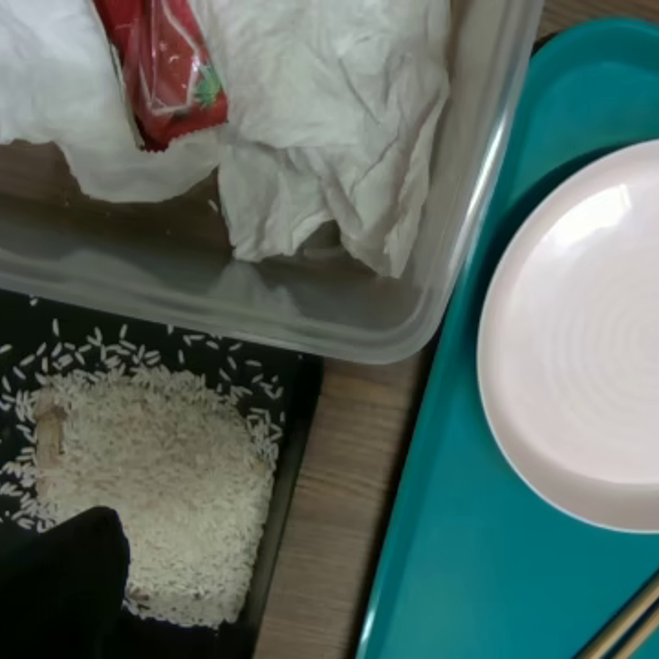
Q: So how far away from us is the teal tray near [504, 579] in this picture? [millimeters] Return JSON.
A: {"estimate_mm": 312}
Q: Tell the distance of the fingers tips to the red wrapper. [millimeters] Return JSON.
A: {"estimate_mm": 194}
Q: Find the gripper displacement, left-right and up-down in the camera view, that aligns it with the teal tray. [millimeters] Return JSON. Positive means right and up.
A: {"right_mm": 48, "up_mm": -183}
